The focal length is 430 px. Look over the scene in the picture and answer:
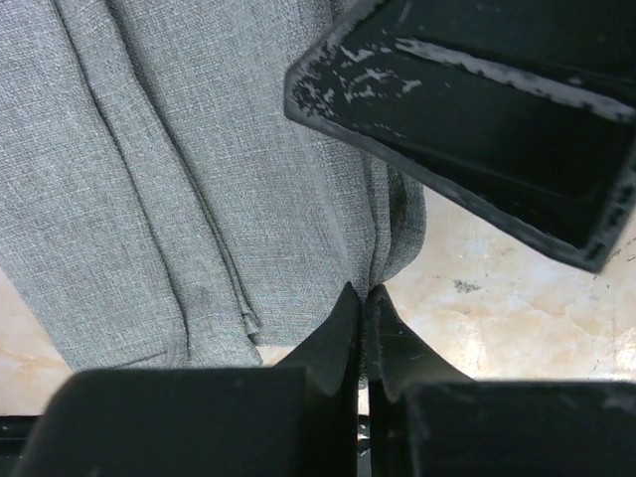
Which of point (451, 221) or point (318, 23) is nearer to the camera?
point (318, 23)

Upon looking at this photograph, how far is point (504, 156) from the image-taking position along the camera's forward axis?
7.6 centimetres

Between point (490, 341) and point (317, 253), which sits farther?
point (490, 341)

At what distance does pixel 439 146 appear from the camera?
85mm

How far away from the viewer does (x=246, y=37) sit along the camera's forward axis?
0.489ft

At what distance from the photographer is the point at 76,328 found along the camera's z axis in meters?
0.20

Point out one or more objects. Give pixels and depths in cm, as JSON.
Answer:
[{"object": "napkin", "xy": [136, 159], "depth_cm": 17.1}]

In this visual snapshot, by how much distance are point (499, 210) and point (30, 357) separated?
0.23m

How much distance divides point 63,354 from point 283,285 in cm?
10.7

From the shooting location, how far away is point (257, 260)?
18.1 centimetres

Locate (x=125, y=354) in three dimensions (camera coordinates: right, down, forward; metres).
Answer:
(-0.085, 0.052, 0.201)

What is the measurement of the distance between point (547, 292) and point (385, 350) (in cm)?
13.6

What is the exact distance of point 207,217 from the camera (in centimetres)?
17.8

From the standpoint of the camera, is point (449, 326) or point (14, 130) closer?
point (14, 130)

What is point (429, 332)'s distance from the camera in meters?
0.20

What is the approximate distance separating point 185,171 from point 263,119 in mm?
37

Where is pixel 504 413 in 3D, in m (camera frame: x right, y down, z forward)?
(0.013, 0.013, 0.030)

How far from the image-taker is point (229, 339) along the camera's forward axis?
0.20 meters
